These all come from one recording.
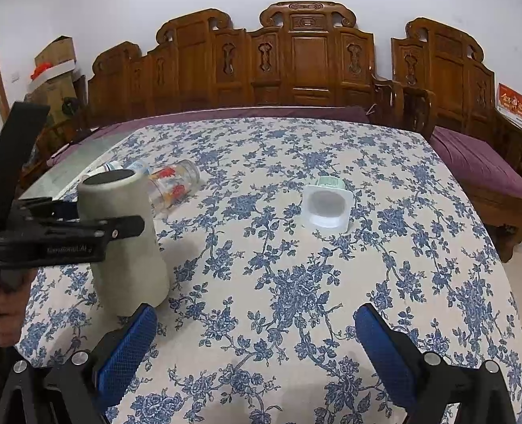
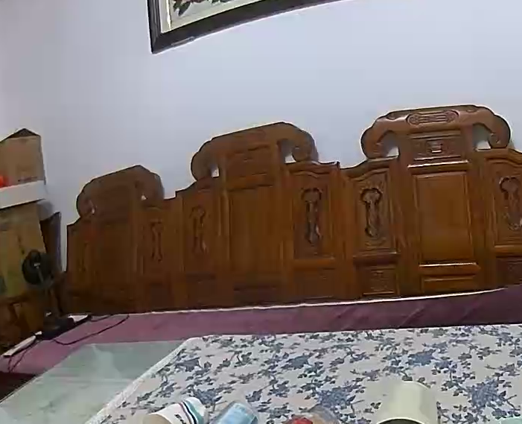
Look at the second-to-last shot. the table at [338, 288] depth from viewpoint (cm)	25.1
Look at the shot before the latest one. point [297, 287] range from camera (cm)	25.7
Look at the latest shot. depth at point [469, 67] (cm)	149.1
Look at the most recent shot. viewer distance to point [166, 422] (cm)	57.4
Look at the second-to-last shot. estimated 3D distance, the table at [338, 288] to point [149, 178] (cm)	31.5
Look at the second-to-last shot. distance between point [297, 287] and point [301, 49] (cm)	133.3
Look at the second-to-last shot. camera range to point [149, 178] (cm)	36.0
